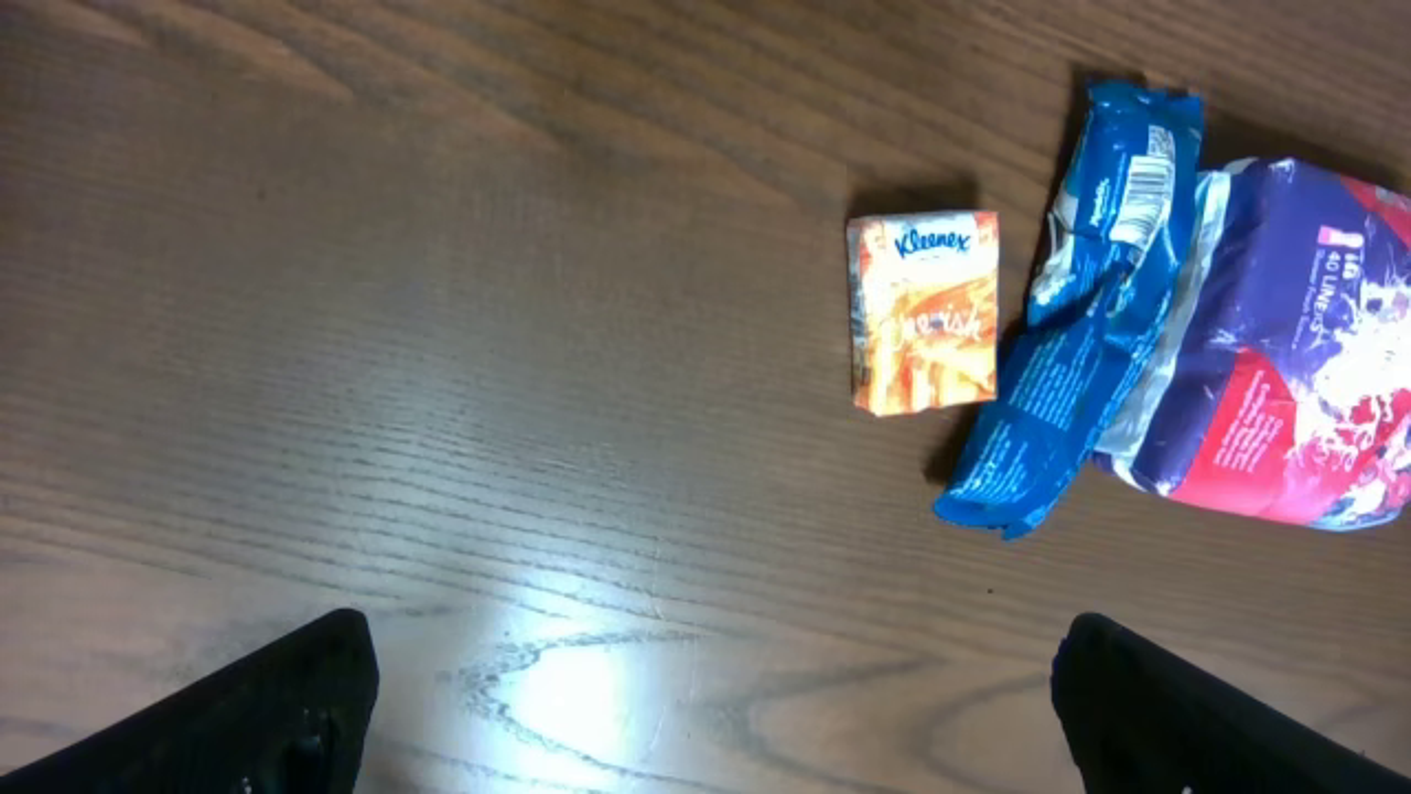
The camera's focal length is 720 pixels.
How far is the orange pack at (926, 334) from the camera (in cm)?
27.0
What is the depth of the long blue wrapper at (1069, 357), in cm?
28.9
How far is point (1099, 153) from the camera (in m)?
0.267
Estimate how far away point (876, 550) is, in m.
0.319
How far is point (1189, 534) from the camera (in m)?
0.351
